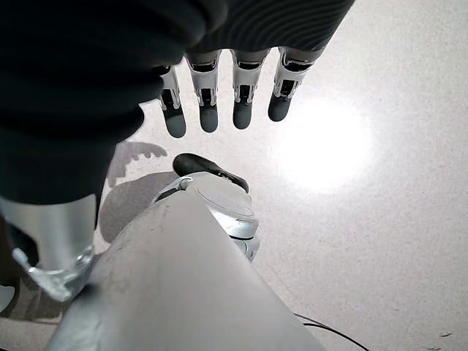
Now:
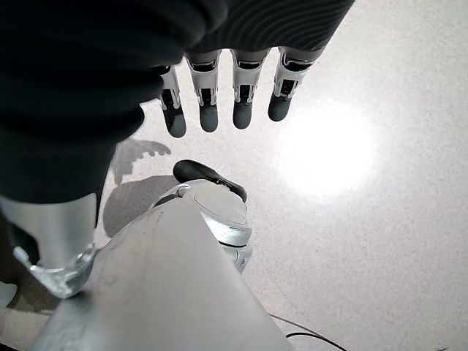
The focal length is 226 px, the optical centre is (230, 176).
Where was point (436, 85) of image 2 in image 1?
[435, 71]
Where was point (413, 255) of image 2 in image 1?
[416, 242]
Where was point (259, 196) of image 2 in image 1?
[262, 188]
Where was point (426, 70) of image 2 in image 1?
[424, 57]
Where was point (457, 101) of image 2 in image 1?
[455, 87]
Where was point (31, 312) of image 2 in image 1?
[31, 315]
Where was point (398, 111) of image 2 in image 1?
[398, 98]
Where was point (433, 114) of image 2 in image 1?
[433, 101]
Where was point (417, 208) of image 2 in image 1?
[419, 195]
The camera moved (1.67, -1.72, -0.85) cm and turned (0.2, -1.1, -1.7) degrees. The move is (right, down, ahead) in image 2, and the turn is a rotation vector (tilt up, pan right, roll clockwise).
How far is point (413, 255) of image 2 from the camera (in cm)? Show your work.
In image 1: (416, 242)
Lens distortion: small
Corrected for the turn = (416, 242) rotated by (-0.2, 1.1, 1.7) degrees = (421, 250)
Disparity in x = 421 − 413 = 8 px, too small to triangulate
Depth ≈ 63.4 cm
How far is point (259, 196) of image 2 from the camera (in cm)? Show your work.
In image 1: (262, 188)
Lens distortion: small
Corrected for the turn = (262, 188) rotated by (-0.2, 1.1, 1.7) degrees = (266, 190)
Disparity in x = 266 − 259 = 7 px, too small to triangulate
Depth ≈ 61.5 cm
